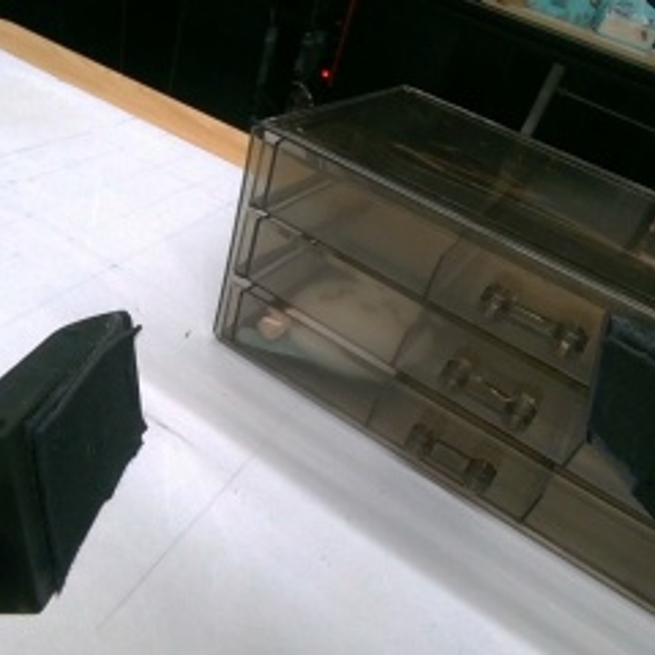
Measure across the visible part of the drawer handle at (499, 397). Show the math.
Real span: about 3.5 cm
Opposite edges: (445, 364), (534, 419)
Apparent span = sqrt((534 - 445)^2 + (419 - 364)^2) = 105 px
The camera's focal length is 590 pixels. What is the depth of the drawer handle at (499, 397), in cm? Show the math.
Depth = focal length * real span / apparent span = 590 * 3.5 / 105 = 19.7 cm
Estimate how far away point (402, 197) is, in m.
0.201
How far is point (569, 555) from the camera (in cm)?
22.3
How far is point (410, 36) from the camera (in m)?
1.435
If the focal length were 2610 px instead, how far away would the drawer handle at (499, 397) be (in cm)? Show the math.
Depth = focal length * real span / apparent span = 2610 * 3.5 / 105 = 87.0 cm
